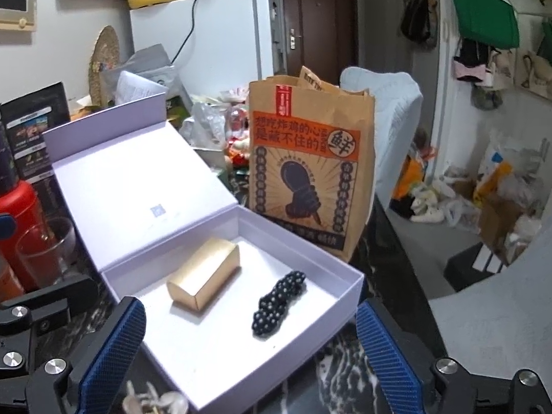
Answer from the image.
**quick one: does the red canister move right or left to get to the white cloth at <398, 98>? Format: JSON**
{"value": "right"}

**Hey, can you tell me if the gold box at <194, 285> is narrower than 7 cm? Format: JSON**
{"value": true}

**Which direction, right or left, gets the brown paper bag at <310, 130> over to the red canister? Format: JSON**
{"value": "left"}

